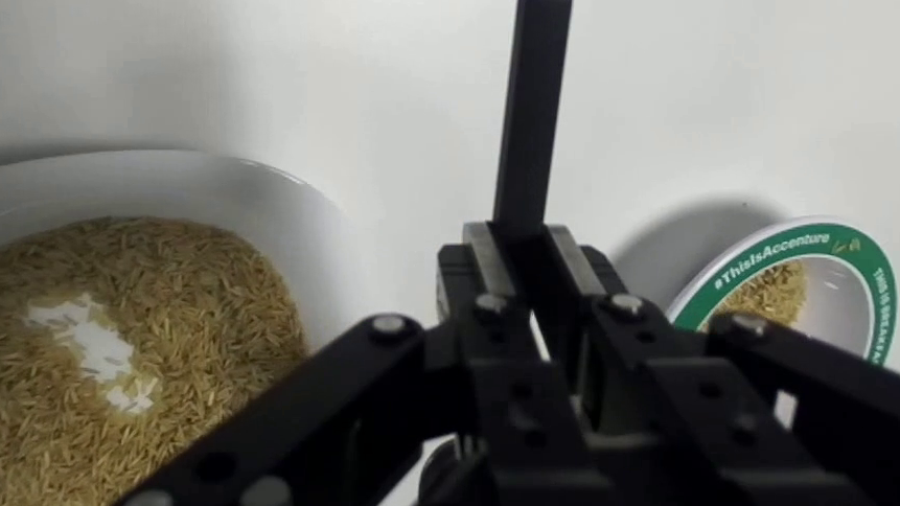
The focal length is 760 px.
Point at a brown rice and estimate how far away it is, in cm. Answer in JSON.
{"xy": [35, 443], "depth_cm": 28.9}
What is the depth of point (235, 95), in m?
0.288
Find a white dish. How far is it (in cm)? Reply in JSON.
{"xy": [139, 183], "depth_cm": 27.6}
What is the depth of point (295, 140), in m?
0.302
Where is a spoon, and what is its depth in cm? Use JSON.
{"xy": [534, 99], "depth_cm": 15.9}
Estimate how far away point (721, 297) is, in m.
0.349
